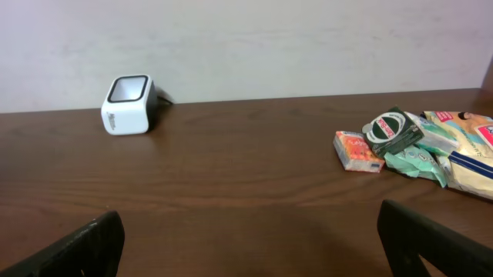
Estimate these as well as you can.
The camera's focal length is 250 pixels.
<question>Can you tell how far the small orange box is from the camera?
[a] 363 millimetres
[b] 1423 millimetres
[c] 719 millimetres</question>
<answer>a</answer>
<question>Can you tell how far the green-and-white pack is from the camera?
[a] 1388 millimetres
[b] 546 millimetres
[c] 870 millimetres
[d] 342 millimetres</question>
<answer>d</answer>
<question>Edge to edge, how wide is the small orange box?
[a] 24 millimetres
[b] 49 millimetres</question>
<answer>b</answer>
<question>how far between the green-and-white pack at (393,133) and the small orange box at (356,150)
[a] 53 millimetres
[b] 80 millimetres</question>
<answer>a</answer>
<question>Give me a length estimate for the small orange box.
[a] 44 millimetres
[b] 13 millimetres
[c] 80 millimetres
[d] 24 millimetres</question>
<answer>c</answer>
